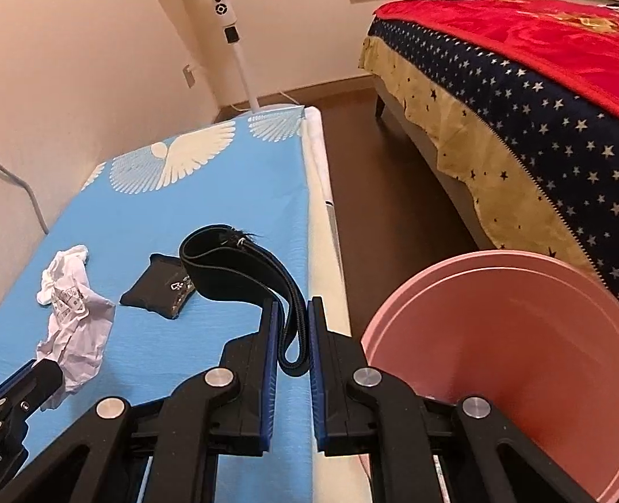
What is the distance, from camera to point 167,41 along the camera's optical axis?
3.547 ft

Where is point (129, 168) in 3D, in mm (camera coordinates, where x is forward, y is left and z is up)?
(600, 344, 155)

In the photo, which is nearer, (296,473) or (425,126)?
(296,473)

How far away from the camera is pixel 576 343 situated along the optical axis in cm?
26.2

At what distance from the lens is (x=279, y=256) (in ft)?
1.07

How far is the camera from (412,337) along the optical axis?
304mm

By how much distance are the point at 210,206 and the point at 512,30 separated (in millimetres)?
520

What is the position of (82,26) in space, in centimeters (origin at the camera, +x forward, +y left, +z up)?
(58.4, 53.8, 52.9)

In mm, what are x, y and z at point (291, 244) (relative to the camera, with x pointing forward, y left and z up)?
(333, 17, 6)

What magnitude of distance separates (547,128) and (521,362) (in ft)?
0.82

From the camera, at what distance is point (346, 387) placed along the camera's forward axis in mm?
81

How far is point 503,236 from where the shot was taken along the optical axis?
43.2 cm

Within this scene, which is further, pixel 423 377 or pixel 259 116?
pixel 259 116

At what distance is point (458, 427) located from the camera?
6.6cm

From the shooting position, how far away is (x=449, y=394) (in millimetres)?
409

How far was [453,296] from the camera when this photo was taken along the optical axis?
0.31 meters

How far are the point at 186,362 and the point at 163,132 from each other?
95.7cm

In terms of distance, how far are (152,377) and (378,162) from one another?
3.357ft

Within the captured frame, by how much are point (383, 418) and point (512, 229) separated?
1.388ft

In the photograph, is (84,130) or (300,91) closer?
(84,130)

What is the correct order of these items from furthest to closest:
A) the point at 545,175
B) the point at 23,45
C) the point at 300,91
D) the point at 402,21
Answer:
1. the point at 300,91
2. the point at 402,21
3. the point at 23,45
4. the point at 545,175

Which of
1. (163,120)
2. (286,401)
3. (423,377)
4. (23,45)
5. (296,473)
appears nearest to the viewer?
(296,473)

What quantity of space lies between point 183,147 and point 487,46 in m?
0.53
